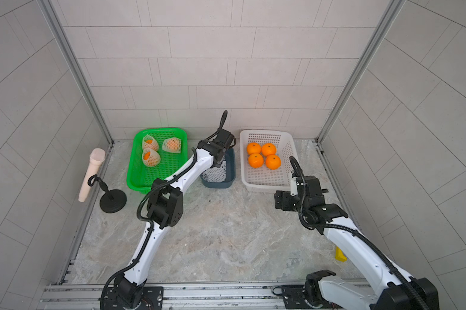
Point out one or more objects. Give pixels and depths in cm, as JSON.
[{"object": "orange front right", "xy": [251, 147], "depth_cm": 113.2}, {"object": "netted orange front left", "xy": [255, 160], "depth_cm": 107.8}, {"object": "netted orange middle left", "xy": [151, 157], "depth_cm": 104.5}, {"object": "dark blue plastic tub", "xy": [230, 179], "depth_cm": 104.1}, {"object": "green plastic basket", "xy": [140, 176], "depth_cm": 105.7}, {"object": "beige microphone", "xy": [96, 156], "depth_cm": 76.3}]
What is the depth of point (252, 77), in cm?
98.7
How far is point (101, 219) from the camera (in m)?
0.921
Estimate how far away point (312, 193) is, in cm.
63.3
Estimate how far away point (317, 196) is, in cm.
63.5
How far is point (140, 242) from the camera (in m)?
0.638
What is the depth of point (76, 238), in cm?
91.5
